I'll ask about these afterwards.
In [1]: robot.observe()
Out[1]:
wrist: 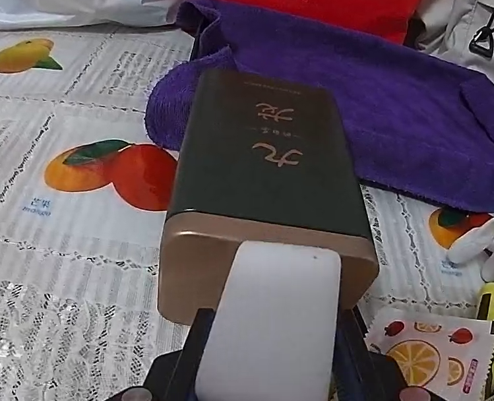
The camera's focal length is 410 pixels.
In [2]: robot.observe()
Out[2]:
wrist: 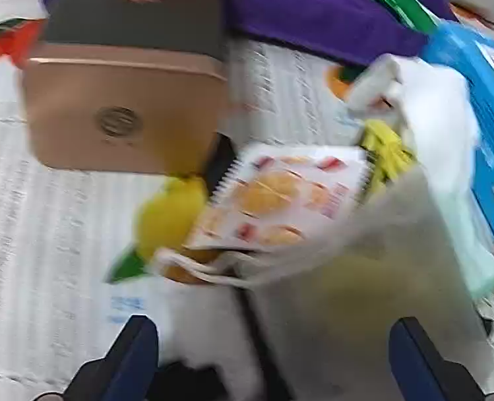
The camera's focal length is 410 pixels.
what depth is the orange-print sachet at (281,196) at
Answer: 15.5 cm.
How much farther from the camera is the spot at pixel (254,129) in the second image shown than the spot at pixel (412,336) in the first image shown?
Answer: 5.0 cm.
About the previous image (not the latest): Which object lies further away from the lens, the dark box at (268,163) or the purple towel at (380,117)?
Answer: The purple towel.
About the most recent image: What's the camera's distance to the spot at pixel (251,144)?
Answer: 21.0 cm.
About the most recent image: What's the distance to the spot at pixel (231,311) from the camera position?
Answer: 15.7 cm.
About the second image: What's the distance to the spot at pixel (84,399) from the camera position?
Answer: 7.3 cm.
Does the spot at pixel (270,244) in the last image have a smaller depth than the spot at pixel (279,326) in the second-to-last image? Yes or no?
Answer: No.
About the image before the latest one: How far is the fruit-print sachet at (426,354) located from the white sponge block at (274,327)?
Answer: 9.9 cm.
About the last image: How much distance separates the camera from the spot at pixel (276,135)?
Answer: 21.9 cm.
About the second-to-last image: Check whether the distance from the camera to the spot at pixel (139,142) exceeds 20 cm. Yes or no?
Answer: Yes.
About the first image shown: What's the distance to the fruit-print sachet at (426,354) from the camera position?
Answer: 15.2 cm.
